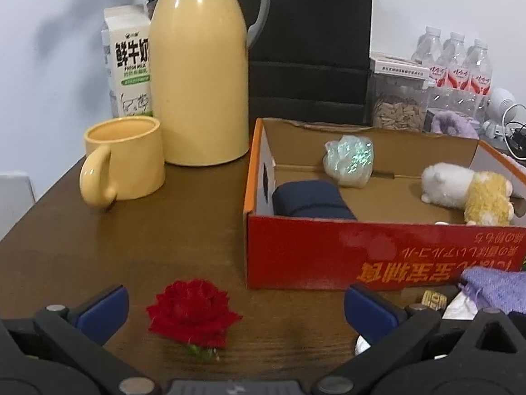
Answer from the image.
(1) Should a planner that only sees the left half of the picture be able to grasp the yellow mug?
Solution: yes
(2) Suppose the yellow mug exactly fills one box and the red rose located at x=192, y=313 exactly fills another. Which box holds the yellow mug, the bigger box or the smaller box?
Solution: the bigger box
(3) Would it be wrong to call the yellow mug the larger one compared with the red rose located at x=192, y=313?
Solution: no
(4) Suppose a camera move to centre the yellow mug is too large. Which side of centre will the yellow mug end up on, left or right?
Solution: right
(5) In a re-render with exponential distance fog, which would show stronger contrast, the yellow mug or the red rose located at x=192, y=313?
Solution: the red rose
